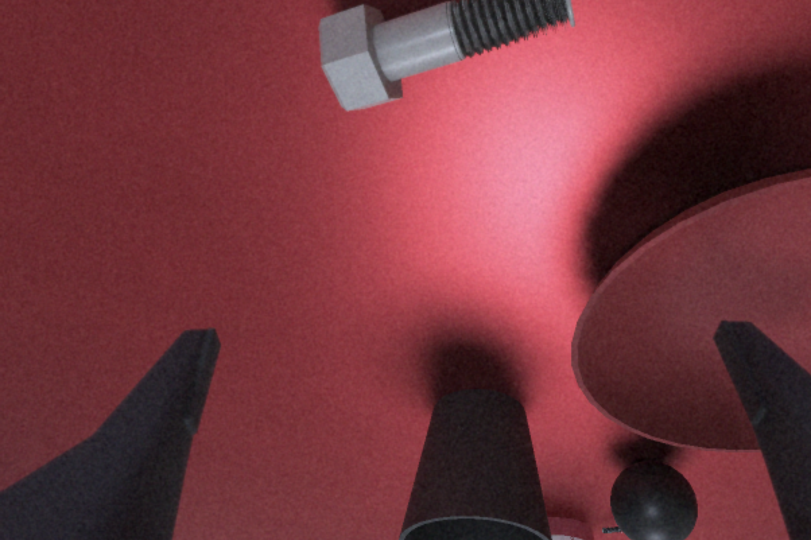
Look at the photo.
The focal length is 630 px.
(1) Would the gripper still be short of the ball after advancing 14 centimetres in the direction it points? Return a boolean.
Solution: False
(2) Whether the ball is to the gripper's right. Return a boolean.
Solution: True
(3) Which is nearer the fingertip pads, the cup at (481,484) or the bolt at (433,37)?
Solution: The bolt.
(4) Please estimate the fingertips' distance from the bowl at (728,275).
Solution: 22.4 centimetres.
(5) Along the approach direction, how far is pixel (439,467) past the fingertips?
Solution: 9.8 centimetres.
(6) Distance from the jaw tips to pixel (749,72) along the approach axis?
Solution: 13.6 centimetres.
(7) How far must I push the gripper forward so the fingertips line up with pixel (307,461)?
Solution: 16.8 centimetres.
